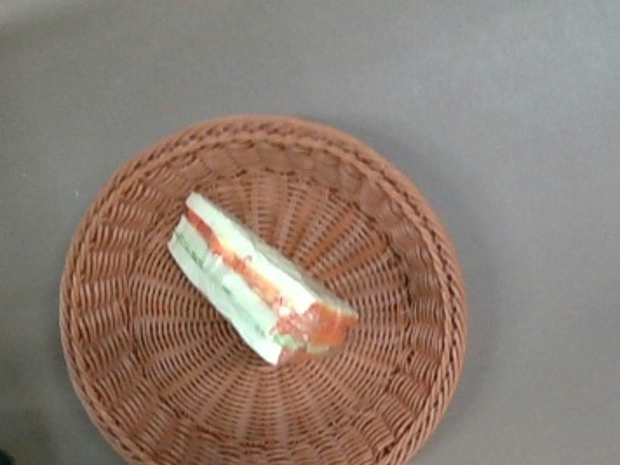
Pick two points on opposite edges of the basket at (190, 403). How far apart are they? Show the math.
Physical size ≈ 29.1 cm
Edge pixels: (60, 316), (465, 316)
Size in pixels = 465 - 60 = 405 px
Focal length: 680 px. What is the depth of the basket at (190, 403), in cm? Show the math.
Depth = focal length · physical size / size in pixels = 680 · 29.1 / 405 = 48.9 cm
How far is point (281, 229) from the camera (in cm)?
50.4
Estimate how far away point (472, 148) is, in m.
0.506
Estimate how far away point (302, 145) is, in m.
0.454
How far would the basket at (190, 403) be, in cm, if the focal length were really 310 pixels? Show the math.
Depth = focal length · physical size / size in pixels = 310 · 29.1 / 405 = 22.3 cm
